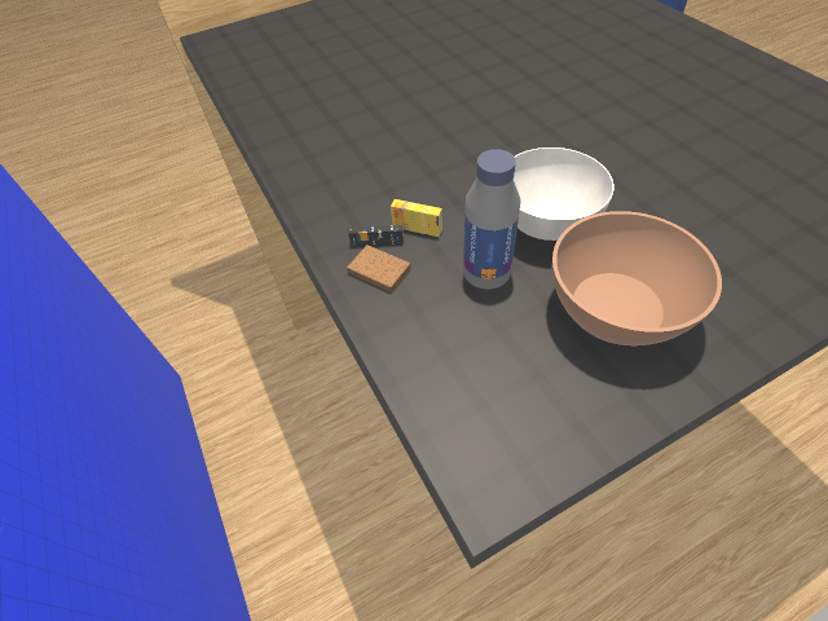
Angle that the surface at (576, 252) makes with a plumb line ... 25 deg
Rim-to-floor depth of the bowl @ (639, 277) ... 0.05 meters
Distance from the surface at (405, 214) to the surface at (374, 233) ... 0.04 meters
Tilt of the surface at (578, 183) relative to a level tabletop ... 61 deg
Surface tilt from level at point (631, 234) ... 70 deg
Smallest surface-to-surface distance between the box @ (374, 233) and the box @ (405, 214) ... 0.01 meters
